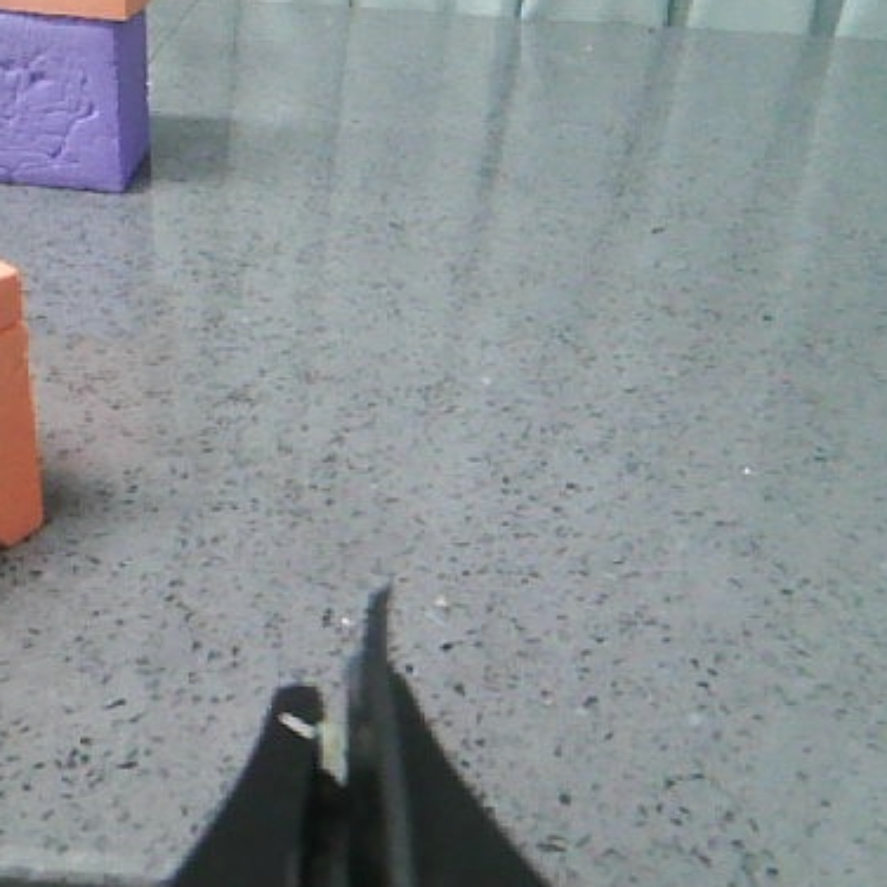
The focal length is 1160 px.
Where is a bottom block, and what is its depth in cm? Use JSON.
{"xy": [50, 88], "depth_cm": 39.9}
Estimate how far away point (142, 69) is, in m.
0.425
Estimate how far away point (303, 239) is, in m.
0.392
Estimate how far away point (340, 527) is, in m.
0.252
